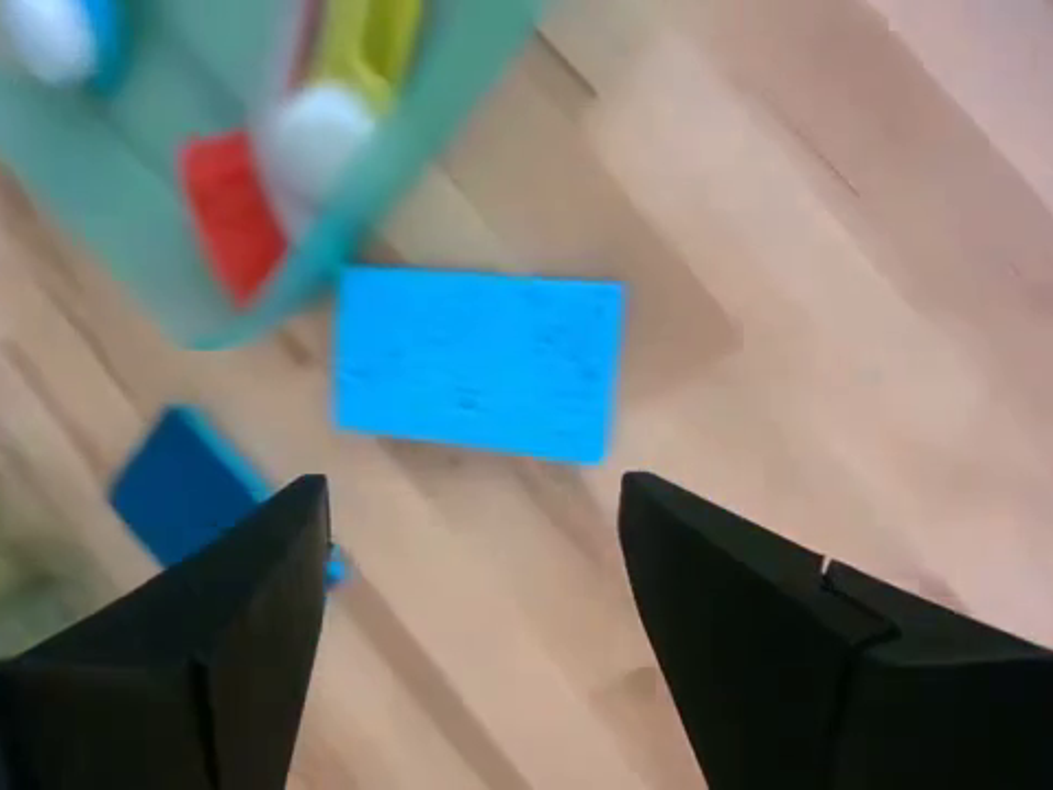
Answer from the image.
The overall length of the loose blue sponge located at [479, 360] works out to 0.106 metres.
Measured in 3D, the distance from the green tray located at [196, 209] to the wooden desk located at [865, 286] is 0.228 metres.
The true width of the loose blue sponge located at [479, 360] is 0.062 metres.
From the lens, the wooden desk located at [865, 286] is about 0.224 metres away.
